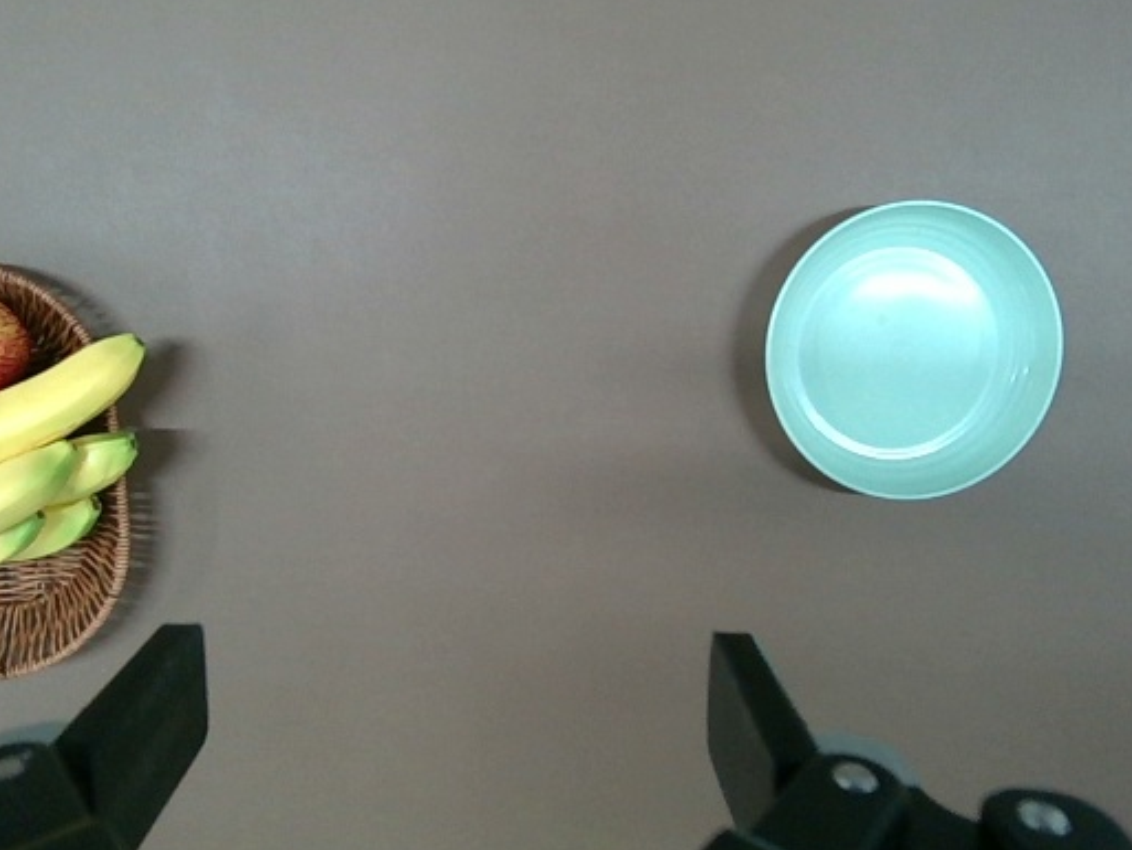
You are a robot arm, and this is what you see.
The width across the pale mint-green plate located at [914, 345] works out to 19.6 cm.
